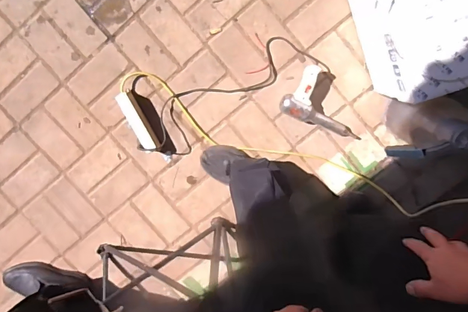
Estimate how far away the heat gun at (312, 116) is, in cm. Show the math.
Edges: (281, 99), (360, 138)
True size: about 24.9 cm
Size in the image = sqrt((360 - 281)^2 + (138 - 99)^2) = 88 px
Focal length: about 370 px
Depth = focal length * true size / size in the image = 370 * 24.9 / 88 = 104.7 cm
